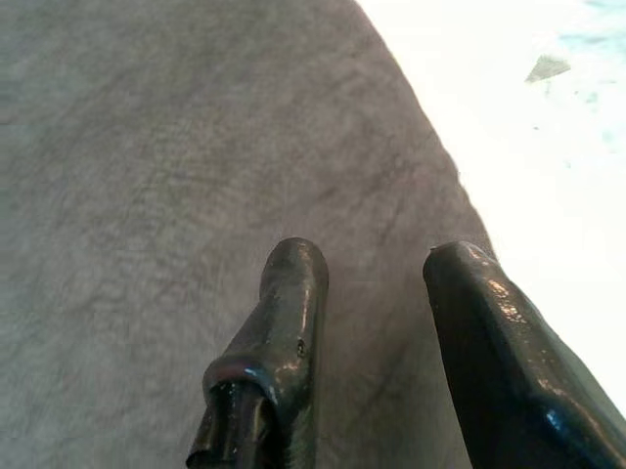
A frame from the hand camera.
<question>I'd like the distance from the camera to the point at (190, 389). (in cm) Number only.</question>
<answer>10.3</answer>
<question>What's the range from the camera to the point at (16, 379)? (in cm) Number only.</question>
<answer>10.6</answer>
<question>Between the point at (350, 289) and the point at (16, 379), what's the distance? (in cm) Number only.</question>
<answer>9.3</answer>
<question>Please identify which of the point at (25, 181) and the point at (97, 400) is nearest the camera.</question>
<answer>point at (97, 400)</answer>
<question>Could you estimate how much farther the point at (362, 121) is from the camera than the point at (156, 436)? (in cm) Number only.</question>
<answer>3.7</answer>
<question>How far is the point at (97, 400) to the point at (190, 389)? (in cm) Number only.</question>
<answer>2.5</answer>
